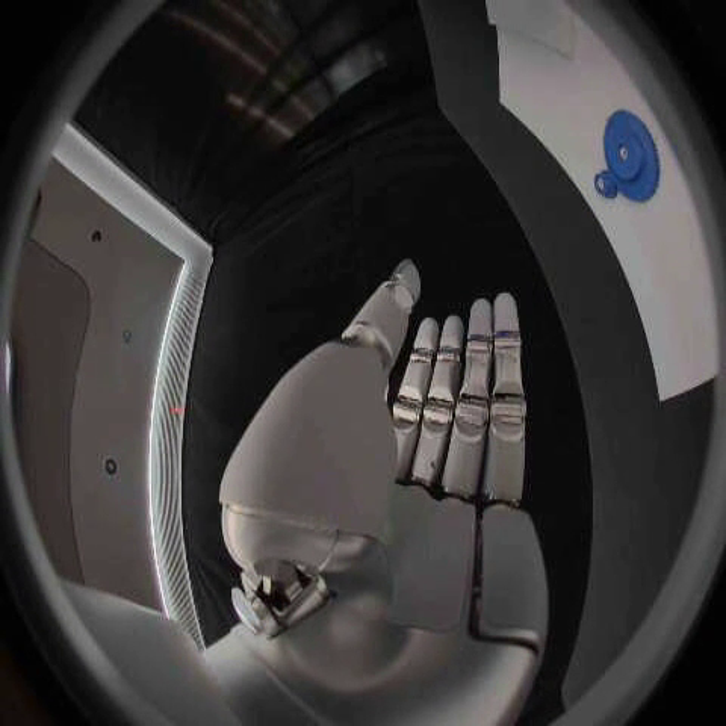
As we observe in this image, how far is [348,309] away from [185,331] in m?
1.455

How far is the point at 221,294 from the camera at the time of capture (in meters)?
1.223

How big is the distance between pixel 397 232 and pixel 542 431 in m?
0.711

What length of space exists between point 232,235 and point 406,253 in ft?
4.985

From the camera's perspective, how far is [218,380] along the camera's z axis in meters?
1.039

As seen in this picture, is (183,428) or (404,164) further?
(183,428)

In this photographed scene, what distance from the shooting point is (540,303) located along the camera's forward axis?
1.537 ft

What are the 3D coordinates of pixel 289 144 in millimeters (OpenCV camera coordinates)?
(-465, -1059, 929)

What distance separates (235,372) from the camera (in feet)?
3.192

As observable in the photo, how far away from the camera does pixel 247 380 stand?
3.010 feet

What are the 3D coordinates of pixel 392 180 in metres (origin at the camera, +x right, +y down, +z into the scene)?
(0.114, -0.651, 0.780)

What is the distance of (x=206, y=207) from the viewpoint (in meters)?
1.210

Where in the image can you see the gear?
(634, 152)

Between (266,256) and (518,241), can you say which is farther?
(266,256)

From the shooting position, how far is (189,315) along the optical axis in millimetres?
1295

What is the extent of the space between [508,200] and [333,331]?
2.031ft

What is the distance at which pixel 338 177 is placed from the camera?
932 mm

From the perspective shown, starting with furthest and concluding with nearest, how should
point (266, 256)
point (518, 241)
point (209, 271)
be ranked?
point (209, 271)
point (266, 256)
point (518, 241)
